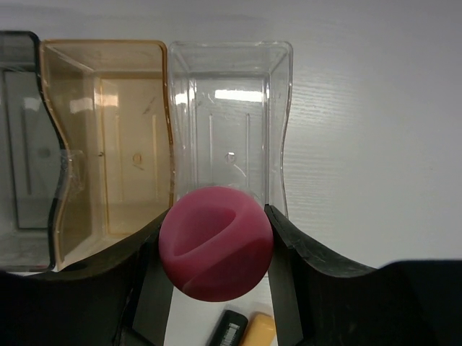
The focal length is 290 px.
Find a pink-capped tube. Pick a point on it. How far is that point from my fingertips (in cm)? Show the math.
Where the fingertips would meet: pixel (222, 211), depth ≈ 14.9 cm
Pink-capped tube: pixel (215, 243), depth ≈ 9.9 cm
Forward = object depth − fingertip depth = 9.9 − 14.9 = -5.0 cm
Right of the fingertips ≈ -0.1 cm
Down from the fingertips ≈ 0.4 cm
Total distance = √(forward² + right² + down²) = √((-5.0)² + (-0.1)² + 0.4²) = 5.0 cm
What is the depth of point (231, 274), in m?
0.10
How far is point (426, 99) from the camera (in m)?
0.26
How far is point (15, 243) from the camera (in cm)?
23.5
